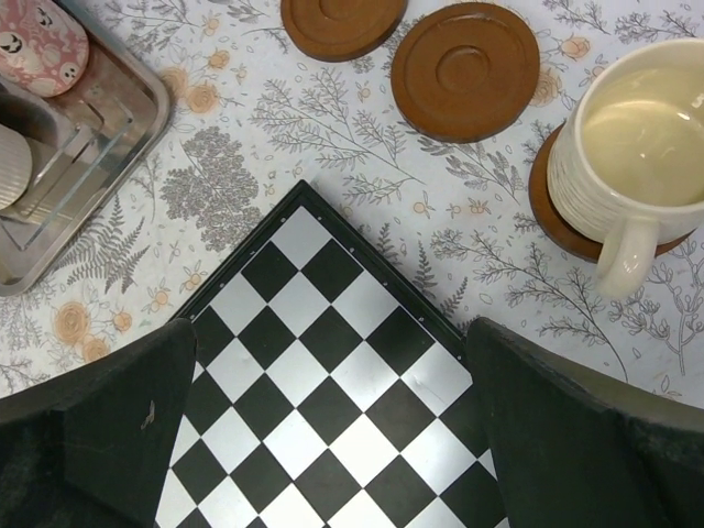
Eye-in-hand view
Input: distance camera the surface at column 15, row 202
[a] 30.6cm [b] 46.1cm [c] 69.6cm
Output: b
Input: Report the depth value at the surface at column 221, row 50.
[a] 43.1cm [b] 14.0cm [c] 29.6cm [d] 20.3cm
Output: a
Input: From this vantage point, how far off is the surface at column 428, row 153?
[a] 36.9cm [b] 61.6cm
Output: a
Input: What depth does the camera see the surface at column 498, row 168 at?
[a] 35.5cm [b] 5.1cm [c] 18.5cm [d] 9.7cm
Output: a
